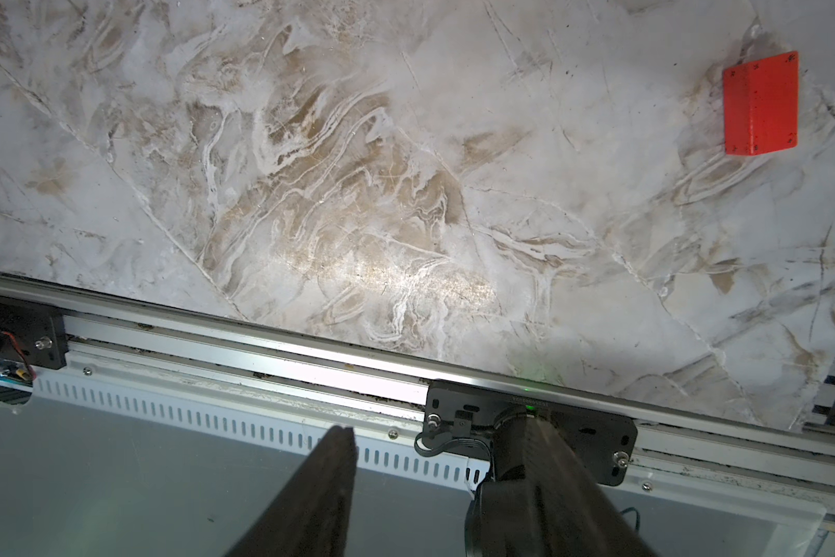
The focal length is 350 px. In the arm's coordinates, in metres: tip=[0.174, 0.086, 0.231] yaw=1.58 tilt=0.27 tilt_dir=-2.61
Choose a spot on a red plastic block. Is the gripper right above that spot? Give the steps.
Red plastic block: pixel (758, 83)
Spot straight below the gripper: (479, 244)
Error right in the picture ~ 0.183 m
Error up in the picture ~ 0.115 m
Picture right, in the arm's axes = (cos(yaw), sin(yaw)) = (cos(1.58), sin(1.58)) = (-0.009, 1.000)
Picture up, in the arm's axes = (-sin(yaw), cos(yaw)) = (-1.000, -0.009)
Move = error right * picture right + error up * picture up = 0.183 * (-0.009, 1.000) + 0.115 * (-1.000, -0.009) = (-0.117, 0.182) m
Target = tip + move = (0.174, 0.086) + (-0.117, 0.182) = (0.057, 0.268) m
Distance to move = sqrt((-0.117)**2 + 0.182**2) = 0.216 m
Lined up (within 0.02 m)? 0.216 >= 0.02, so no
